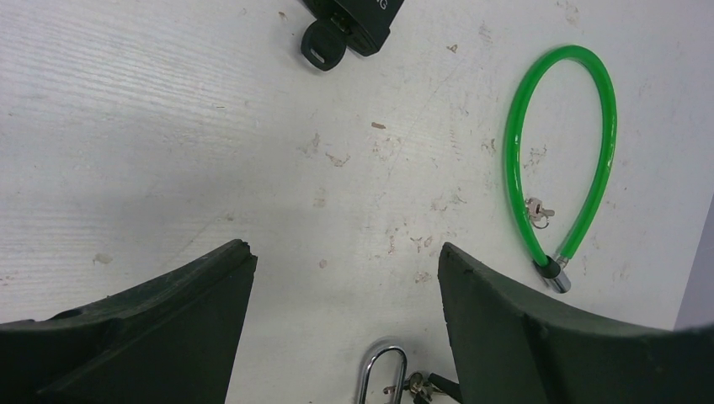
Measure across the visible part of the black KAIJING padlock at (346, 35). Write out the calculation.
True size ≈ 5.3 cm
Edge pixels: (304, 35), (387, 35)
Size in pixels = 387 − 304 = 83 px
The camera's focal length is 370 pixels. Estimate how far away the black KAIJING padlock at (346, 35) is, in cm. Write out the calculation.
Distance = focal length × true size ÷ size in pixels = 370 × 5.3 ÷ 83 = 23.6 cm
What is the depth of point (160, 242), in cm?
21.4
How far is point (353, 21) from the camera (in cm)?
21.8
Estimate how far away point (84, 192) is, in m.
0.191
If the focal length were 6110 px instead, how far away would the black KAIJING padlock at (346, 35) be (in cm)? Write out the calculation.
Distance = focal length × true size ÷ size in pixels = 6110 × 5.3 ÷ 83 = 390.2 cm
